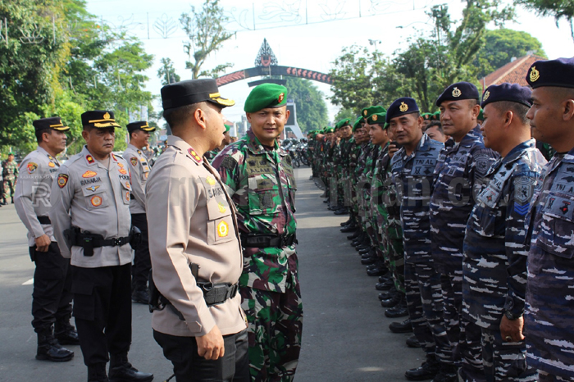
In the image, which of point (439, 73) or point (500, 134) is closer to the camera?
point (500, 134)

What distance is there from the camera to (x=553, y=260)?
80.4 inches

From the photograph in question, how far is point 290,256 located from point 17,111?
934 inches

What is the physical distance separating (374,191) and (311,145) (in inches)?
730

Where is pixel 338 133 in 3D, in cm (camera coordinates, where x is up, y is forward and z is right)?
(143, 1250, 127)

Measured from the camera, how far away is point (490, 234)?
111 inches

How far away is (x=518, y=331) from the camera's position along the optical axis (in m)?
2.60

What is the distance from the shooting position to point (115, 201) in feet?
13.9

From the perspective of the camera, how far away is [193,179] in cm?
225

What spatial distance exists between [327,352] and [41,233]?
294cm

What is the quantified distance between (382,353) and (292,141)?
40398 mm

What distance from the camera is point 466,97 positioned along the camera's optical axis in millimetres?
3750

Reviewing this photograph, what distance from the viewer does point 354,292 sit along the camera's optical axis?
6438 mm

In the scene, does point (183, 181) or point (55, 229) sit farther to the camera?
point (55, 229)

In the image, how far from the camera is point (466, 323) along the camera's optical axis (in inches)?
120

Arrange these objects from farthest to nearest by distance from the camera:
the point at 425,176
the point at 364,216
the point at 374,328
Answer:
the point at 364,216
the point at 374,328
the point at 425,176

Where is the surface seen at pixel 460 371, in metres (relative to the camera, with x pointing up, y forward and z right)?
(-1.19, 3.31, 1.14)

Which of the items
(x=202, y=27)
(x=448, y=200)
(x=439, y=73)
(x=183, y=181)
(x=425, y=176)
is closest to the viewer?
(x=183, y=181)

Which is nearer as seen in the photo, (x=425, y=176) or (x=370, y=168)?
(x=425, y=176)

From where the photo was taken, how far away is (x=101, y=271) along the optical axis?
4.03 metres

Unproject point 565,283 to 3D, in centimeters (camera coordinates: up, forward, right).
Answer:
(-37, 200, 111)

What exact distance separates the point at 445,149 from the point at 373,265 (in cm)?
366

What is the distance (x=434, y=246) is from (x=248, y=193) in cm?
145
